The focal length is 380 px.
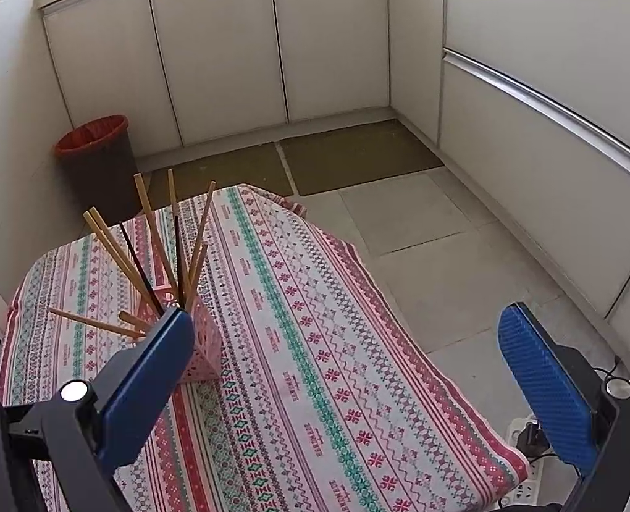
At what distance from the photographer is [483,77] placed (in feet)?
2.50

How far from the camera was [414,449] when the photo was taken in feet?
1.14

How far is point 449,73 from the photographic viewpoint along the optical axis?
2.970ft

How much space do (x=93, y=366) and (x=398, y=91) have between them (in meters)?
1.27

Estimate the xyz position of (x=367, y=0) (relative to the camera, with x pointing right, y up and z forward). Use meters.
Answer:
(0.165, 0.866, 1.080)

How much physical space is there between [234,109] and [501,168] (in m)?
0.92

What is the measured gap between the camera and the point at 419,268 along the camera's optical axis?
88.5 centimetres

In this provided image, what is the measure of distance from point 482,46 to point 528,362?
88.0cm

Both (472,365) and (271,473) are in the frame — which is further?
(472,365)

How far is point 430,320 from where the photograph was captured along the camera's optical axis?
773mm

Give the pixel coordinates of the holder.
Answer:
(200, 341)

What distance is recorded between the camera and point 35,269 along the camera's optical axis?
613mm

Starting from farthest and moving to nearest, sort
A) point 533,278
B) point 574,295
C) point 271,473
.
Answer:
point 533,278, point 574,295, point 271,473

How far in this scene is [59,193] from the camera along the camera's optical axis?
1.01 m

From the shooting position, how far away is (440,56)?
921 millimetres

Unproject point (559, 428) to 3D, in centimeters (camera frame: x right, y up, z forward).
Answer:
(5.5, -4.3, 7.0)

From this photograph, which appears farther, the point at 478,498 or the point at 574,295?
the point at 574,295

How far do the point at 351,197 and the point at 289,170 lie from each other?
27.0 centimetres
